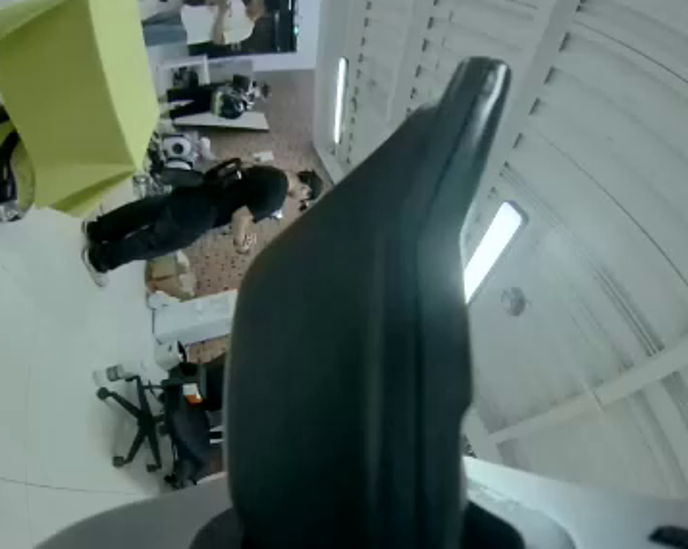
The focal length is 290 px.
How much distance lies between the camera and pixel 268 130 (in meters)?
5.497

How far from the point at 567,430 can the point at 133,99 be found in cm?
325.8

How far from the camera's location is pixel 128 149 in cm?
86.9

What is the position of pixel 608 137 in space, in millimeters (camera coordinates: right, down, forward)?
(1472, -831, 1224)

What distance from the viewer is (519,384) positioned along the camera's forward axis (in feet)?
7.183

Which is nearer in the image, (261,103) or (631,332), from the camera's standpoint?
(631,332)

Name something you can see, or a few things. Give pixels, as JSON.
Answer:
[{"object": "table", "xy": [76, 89]}]

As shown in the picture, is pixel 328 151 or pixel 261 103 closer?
pixel 328 151

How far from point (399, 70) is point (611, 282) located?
8.951ft

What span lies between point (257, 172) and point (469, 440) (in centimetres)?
311.8

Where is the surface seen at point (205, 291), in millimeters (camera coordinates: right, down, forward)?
(-1570, 175, 3154)

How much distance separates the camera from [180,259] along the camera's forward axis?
2927 mm

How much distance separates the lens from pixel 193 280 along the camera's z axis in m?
3.082

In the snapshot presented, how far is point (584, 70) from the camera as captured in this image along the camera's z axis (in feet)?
3.974

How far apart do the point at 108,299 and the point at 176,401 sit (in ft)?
3.147

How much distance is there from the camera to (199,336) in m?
2.658

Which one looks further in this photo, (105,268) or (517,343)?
(517,343)

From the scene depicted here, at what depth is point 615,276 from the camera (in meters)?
1.324
